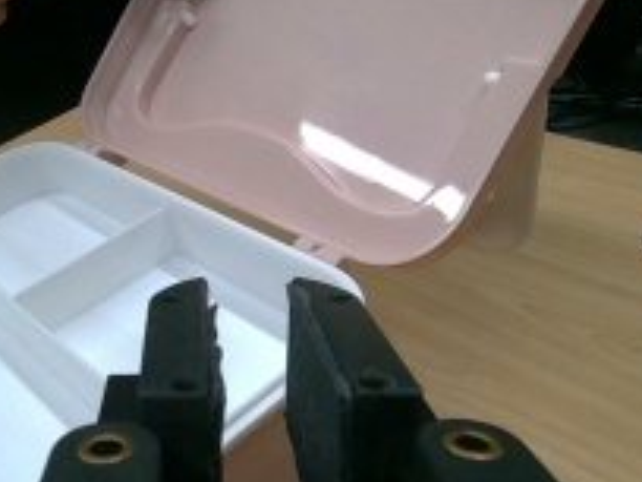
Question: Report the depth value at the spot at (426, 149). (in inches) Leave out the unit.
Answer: 10.6

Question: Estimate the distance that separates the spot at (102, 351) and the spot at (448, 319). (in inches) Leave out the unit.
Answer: 8.4

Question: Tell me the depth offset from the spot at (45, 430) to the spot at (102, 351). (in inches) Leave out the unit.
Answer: 1.2

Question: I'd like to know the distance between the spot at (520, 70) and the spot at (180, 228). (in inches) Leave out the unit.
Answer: 5.3

